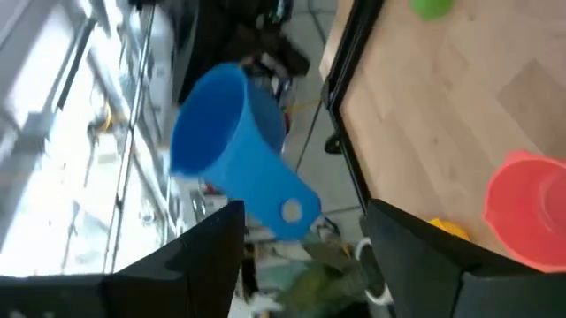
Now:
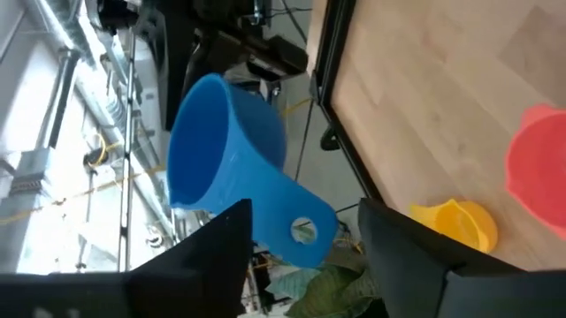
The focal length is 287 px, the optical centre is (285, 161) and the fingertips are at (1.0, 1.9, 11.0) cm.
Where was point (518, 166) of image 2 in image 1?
[495, 199]
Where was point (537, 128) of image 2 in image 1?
[515, 169]
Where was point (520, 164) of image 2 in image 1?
[497, 198]
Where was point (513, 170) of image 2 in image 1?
[491, 201]
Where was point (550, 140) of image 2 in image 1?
[526, 181]
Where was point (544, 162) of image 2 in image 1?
[518, 199]
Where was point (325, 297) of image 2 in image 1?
[309, 291]
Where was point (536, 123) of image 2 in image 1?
[515, 164]
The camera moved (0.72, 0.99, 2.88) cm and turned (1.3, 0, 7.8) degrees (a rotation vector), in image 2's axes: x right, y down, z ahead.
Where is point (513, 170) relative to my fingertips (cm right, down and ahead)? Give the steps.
Match in image 1: (491, 201)
Lens distortion: small
Without the rotation = (491, 201) rotated by (-1.3, 0, -7.8) degrees = (495, 179)
Parallax in x = 495 − 513 = -18 px
Pixels from centre = 495 − 285 = 210 px
Depth = (focal length × move right − pixels from centre × move ahead) ÷ parallax = (287 × 0.72 − 210 × 2.88) ÷ (-18) = (206.64 − 604.8) ÷ (-18) = -398.16 ÷ (-18) = 22.1 cm
Right of the camera ≈ 17.8 cm
Down from the camera ≈ 0.6 cm
Offset = (right, down, depth) − fingertips = (17.8, 0.6, 22.1) − (1.0, 1.9, 11.0) = (16.8, -1.3, 11.1) cm
Between the fingers? no
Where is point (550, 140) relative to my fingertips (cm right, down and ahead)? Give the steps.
Match in image 1: (526, 181)
Lens distortion: small
Without the rotation = (526, 181) rotated by (-1.3, 0, -7.8) degrees = (527, 155)
Parallax in x = 527 − 550 = -23 px
Pixels from centre = 527 − 285 = 242 px
Depth = (focal length × move right − pixels from centre × move ahead) ÷ parallax = (287 × 0.72 − 242 × 2.88) ÷ (-23) = (206.64 − 696.96) ÷ (-23) = -490.32 ÷ (-23) = 21.3 cm
Right of the camera ≈ 20.0 cm
Down from the camera ≈ -1.6 cm
Offset = (right, down, depth) − fingertips = (20.0, -1.6, 21.3) − (1.0, 1.9, 11.0) = (19.0, -3.5, 10.3) cm
Between the fingers? no
